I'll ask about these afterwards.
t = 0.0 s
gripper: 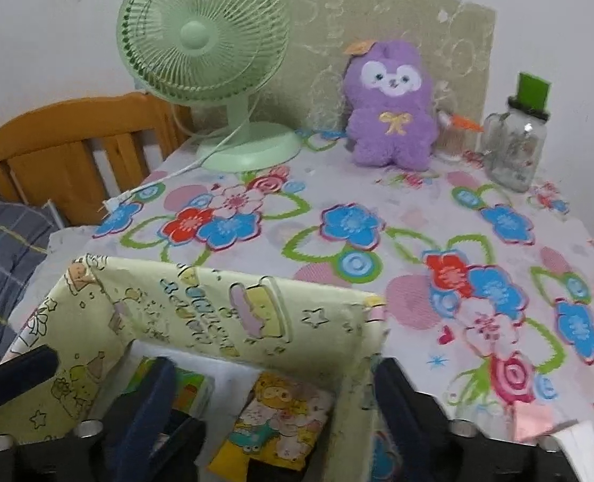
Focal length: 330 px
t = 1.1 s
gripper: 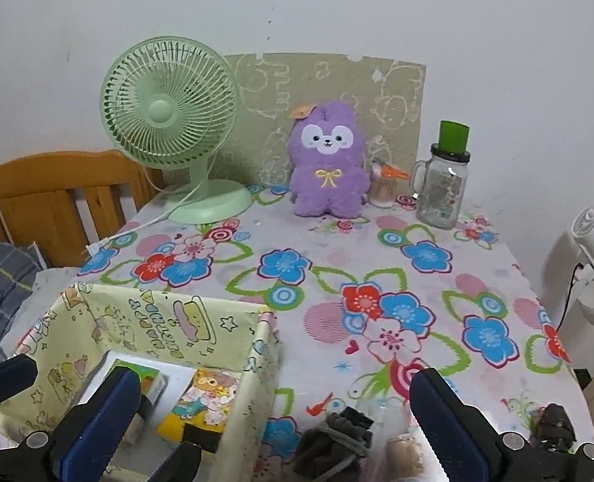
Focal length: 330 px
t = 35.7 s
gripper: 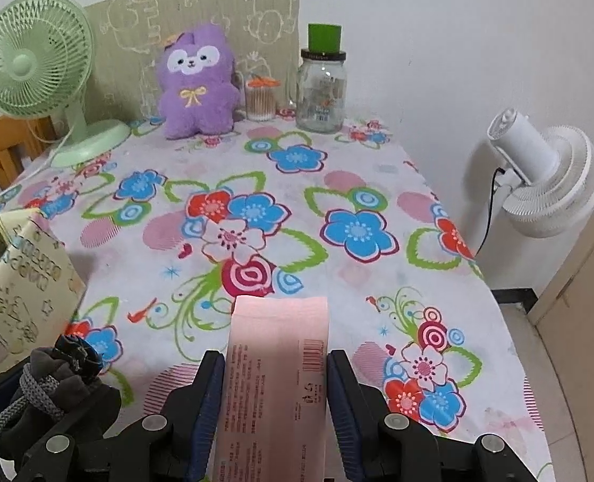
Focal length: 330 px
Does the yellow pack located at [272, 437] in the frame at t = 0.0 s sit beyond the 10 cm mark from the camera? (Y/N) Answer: Y
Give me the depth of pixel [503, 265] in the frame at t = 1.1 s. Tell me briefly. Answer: 46.3 cm, roughly.
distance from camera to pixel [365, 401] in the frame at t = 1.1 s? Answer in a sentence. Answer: I'd say 26.9 cm.
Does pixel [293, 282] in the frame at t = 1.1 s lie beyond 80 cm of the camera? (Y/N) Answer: N
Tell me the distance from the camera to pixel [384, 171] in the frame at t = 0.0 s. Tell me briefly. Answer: Somewhere near 46.4 cm.
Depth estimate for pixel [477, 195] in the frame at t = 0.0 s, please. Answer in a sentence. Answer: It's about 42.0 cm away.
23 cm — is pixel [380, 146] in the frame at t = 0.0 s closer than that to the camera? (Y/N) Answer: N
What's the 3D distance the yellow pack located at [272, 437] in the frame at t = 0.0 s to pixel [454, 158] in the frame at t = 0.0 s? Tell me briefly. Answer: Just about 50.7 cm.
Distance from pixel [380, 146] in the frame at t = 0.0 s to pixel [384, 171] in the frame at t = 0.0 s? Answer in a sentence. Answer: The distance is about 3.8 cm.
